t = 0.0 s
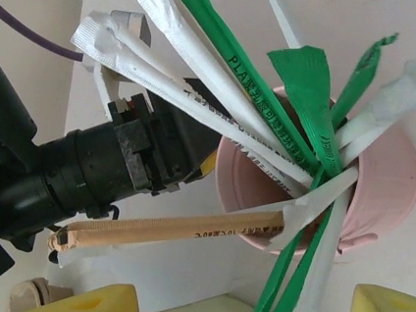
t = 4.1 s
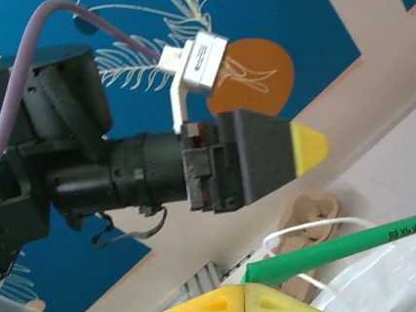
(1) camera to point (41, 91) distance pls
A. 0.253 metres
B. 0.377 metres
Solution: A
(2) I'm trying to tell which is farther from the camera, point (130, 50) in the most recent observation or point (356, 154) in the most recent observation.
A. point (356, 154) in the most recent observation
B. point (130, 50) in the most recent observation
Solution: A
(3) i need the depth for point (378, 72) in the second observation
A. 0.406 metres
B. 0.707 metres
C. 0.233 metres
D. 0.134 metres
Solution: B
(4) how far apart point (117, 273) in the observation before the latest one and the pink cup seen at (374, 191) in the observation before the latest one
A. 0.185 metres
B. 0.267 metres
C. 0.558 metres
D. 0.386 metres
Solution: D
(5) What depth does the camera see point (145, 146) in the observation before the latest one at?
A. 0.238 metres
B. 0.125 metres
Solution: A
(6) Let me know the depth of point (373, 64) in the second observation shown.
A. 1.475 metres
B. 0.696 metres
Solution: B
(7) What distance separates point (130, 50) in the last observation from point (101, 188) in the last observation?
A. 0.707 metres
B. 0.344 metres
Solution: B
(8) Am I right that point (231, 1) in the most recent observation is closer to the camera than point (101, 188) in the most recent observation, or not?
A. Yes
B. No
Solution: B
